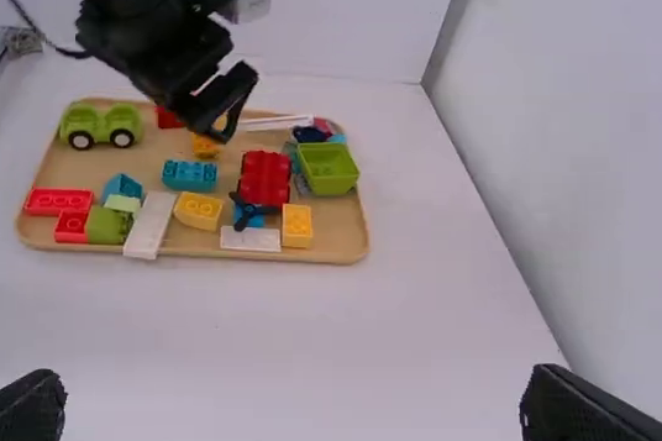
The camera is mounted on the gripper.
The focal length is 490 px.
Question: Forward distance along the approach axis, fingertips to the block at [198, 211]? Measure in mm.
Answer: 408 millimetres.

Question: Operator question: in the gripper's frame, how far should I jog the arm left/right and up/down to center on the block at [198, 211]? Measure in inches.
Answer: Left by 4 inches, down by 6 inches.

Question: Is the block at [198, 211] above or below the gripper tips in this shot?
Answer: Above.

